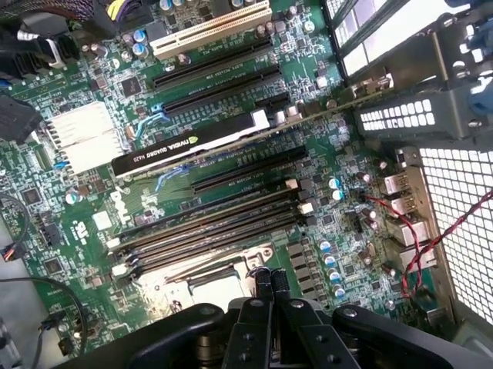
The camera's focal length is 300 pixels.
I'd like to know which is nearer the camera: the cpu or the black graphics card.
It looks like the black graphics card is nearer.
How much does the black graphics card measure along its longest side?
Looks like 8.7 cm.
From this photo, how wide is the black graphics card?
1.1 cm
